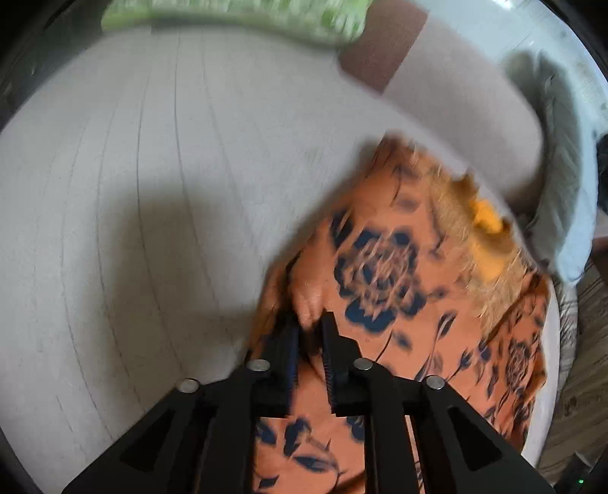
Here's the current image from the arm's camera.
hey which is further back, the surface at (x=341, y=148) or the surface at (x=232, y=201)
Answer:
the surface at (x=341, y=148)
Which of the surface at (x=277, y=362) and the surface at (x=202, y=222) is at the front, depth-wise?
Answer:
the surface at (x=277, y=362)
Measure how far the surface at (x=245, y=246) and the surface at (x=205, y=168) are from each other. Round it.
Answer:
8 cm
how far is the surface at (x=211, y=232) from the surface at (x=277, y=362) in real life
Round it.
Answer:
11 cm
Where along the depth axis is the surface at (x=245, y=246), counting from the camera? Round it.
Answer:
16 cm
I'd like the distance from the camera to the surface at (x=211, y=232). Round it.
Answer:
16 cm
